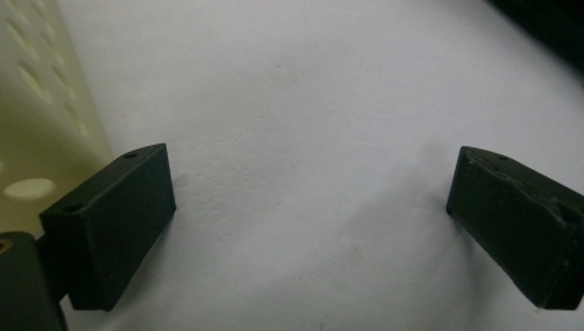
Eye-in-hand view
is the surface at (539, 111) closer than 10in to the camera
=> yes
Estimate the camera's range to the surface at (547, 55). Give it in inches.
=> 5.2in
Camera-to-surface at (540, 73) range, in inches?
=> 5.0in
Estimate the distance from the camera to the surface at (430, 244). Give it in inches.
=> 3.7in
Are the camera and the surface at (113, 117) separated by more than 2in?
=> yes
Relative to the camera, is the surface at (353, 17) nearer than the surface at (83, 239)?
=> no
